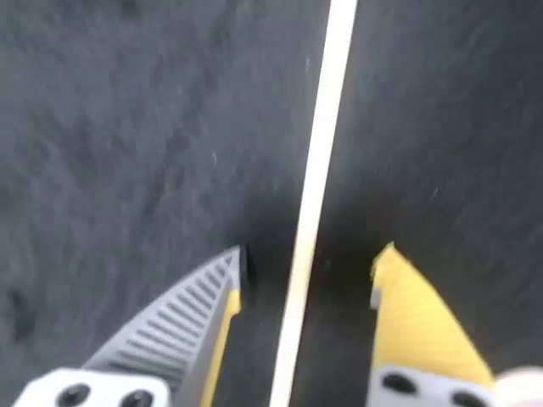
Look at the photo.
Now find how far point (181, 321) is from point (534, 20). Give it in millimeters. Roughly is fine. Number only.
118

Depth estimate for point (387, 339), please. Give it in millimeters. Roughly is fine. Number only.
90

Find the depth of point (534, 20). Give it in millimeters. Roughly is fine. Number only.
99

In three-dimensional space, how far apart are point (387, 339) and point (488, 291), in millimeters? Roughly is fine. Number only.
58

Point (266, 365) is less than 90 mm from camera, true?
No.

